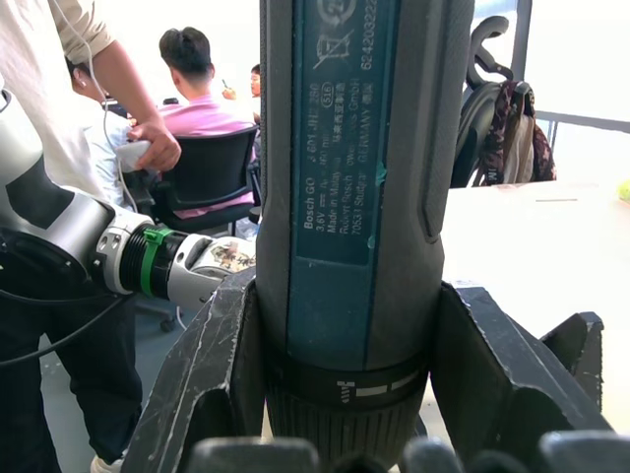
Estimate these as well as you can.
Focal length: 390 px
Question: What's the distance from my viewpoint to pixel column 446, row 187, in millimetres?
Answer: 67 millimetres.

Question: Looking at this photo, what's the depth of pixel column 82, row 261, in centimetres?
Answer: 28.3 centimetres.

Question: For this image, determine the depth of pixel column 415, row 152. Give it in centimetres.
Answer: 6.1 centimetres.

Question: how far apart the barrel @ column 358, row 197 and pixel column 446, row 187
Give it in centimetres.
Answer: 1.6 centimetres.

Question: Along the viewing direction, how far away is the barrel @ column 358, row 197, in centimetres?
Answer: 6.2 centimetres.

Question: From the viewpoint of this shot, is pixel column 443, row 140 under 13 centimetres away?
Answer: Yes.

